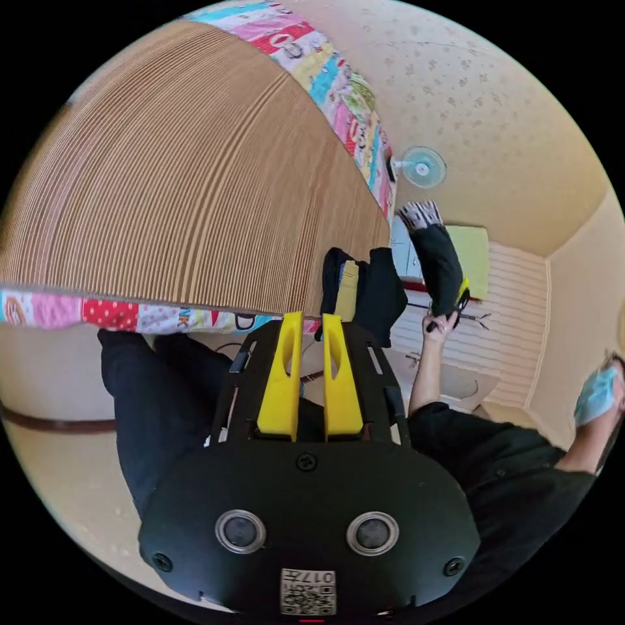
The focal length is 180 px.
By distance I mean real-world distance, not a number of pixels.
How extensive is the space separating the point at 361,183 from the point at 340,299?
718 mm

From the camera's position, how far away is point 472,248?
1775 mm

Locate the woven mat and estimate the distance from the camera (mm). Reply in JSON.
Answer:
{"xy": [182, 195], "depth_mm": 232}

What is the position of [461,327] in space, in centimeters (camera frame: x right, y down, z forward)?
(201.0, 9.0, 205.5)

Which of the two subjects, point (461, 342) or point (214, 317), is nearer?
point (214, 317)

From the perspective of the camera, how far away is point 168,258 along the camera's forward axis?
24.7 centimetres

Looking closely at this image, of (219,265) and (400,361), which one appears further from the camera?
(400,361)

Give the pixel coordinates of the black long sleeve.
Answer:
[437,260]

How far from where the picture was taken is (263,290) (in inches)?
17.97

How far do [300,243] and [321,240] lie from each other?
0.390 feet

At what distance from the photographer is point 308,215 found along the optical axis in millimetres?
539

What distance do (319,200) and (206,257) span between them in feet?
1.500

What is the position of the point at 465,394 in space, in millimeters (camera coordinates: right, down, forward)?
(2011, 985, 1850)

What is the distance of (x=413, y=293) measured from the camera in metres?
2.367

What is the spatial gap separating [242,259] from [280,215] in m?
0.174

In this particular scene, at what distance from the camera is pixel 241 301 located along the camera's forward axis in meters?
0.402

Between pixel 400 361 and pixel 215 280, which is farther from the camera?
pixel 400 361

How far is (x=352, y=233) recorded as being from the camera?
81.6 centimetres

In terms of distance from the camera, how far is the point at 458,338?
2.084m
